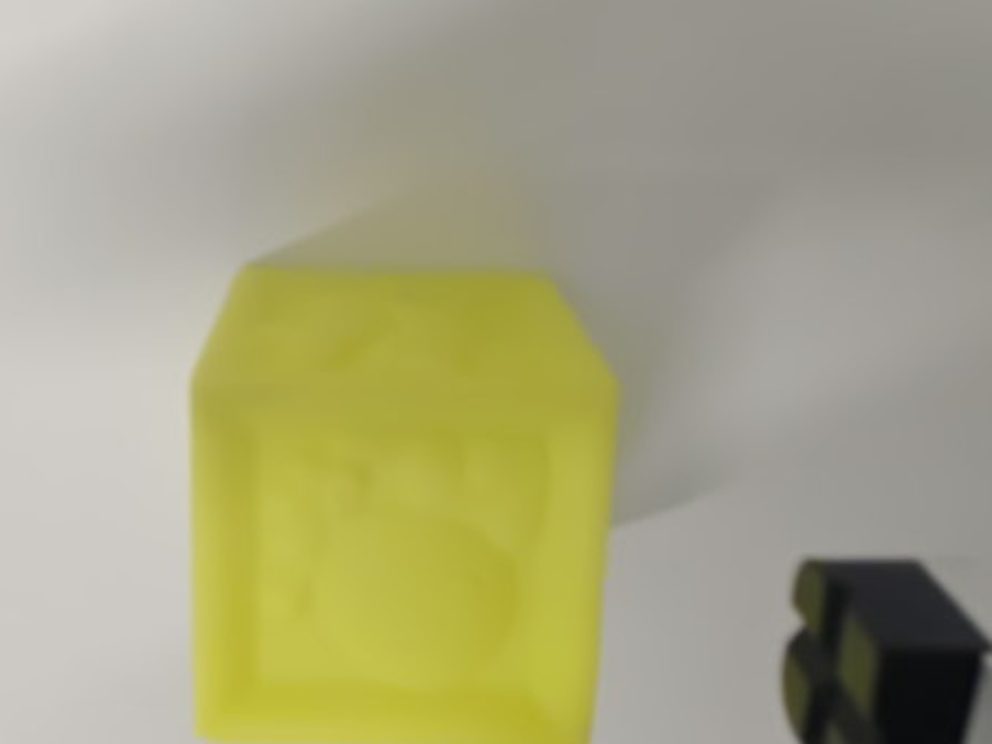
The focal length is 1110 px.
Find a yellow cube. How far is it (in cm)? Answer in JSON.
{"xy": [405, 428], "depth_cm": 14.1}
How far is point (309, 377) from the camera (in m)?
0.142
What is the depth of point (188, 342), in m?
0.193
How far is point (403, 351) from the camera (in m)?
0.153
